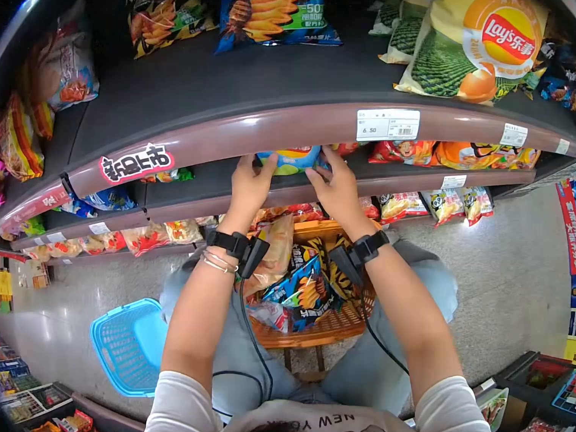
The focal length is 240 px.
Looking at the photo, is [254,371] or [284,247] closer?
[254,371]

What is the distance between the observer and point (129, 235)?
65.9 centimetres

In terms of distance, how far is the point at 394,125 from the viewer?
9.01 inches

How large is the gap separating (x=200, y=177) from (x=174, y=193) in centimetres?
7.8

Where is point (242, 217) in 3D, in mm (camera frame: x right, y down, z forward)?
(-66, 2, 335)

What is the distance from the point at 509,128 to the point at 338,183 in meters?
0.301

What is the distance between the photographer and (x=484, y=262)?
76.7 cm

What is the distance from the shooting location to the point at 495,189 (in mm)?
640

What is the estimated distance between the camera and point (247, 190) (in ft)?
1.113

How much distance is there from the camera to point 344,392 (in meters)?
0.366

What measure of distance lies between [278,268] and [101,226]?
1.639 feet

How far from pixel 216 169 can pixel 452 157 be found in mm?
506

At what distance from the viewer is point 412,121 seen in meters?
0.225

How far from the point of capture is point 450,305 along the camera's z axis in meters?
0.315

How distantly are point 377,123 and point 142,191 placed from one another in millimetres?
509

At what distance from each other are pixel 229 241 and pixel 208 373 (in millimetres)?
193

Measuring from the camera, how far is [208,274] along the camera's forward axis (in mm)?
293

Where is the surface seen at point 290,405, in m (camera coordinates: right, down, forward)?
(-0.002, 0.309, 0.292)

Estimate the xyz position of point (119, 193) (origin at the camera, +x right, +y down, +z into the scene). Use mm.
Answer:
(-389, -52, 435)
